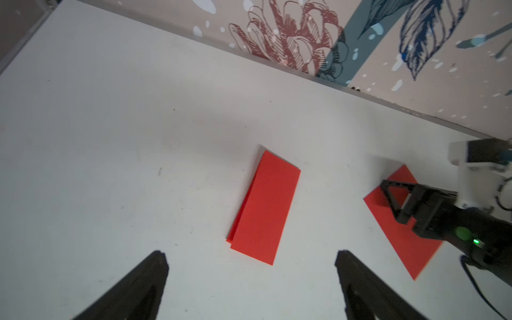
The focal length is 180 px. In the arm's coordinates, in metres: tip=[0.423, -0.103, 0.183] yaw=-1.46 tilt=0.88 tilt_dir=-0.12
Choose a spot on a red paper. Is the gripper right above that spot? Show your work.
Red paper: pixel (258, 224)
Where the gripper would land: (220, 242)
Gap right in the picture ≈ 0.053 m
Gap up in the picture ≈ 0.022 m
Picture right, in the arm's axes = (cos(yaw), sin(yaw)) = (cos(-1.46), sin(-1.46)) = (0.111, -0.994)
Picture up, in the arm's axes = (-sin(yaw), cos(yaw)) = (0.994, 0.111)
Move = gap right * picture right + gap up * picture up = 0.053 * (0.111, -0.994) + 0.022 * (0.994, 0.111) = (0.028, -0.050) m
New position = tip + move = (0.423, -0.103) + (0.028, -0.050) = (0.451, -0.153) m
Length of the move = sqrt(0.028^2 + (-0.050)^2) = 0.057 m
Lined up (within 0.02 m)? 0.057 >= 0.02, so no
